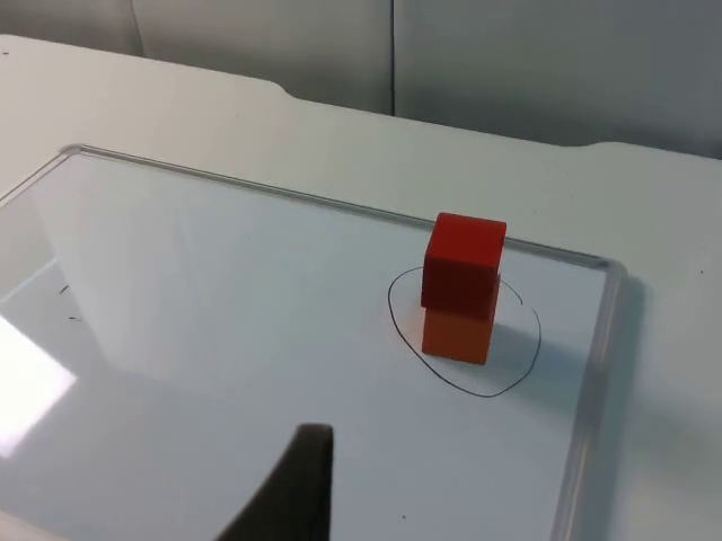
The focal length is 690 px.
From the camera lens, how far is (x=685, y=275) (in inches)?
23.26

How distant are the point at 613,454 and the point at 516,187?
31.7 cm

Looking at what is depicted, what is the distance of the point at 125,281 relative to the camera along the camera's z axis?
23.31 inches

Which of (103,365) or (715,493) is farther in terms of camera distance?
(103,365)

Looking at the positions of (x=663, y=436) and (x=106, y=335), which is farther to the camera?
(x=106, y=335)

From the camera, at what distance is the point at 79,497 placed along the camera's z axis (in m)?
0.442

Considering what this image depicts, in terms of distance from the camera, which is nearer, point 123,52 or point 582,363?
point 582,363

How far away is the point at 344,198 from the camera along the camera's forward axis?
68.5 centimetres

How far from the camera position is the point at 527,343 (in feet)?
1.740

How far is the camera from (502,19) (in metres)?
0.751

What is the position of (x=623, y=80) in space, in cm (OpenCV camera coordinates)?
(28.0, -22.4, 73.9)

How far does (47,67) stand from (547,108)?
2.136ft

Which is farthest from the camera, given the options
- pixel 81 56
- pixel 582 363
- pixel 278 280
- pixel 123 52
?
pixel 123 52

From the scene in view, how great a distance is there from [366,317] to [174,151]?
34.2 centimetres

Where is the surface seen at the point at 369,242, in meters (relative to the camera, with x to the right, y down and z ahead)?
(0.008, -0.044, 0.625)

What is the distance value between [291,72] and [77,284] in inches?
18.03

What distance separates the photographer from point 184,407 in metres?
0.490

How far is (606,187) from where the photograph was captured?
692mm

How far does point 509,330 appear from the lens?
21.29 inches

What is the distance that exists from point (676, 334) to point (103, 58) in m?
0.800

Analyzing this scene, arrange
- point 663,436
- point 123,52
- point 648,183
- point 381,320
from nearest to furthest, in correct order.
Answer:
point 663,436 < point 381,320 < point 648,183 < point 123,52

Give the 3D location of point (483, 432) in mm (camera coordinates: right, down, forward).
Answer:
(84, 97, 471)

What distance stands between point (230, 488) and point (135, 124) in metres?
0.516
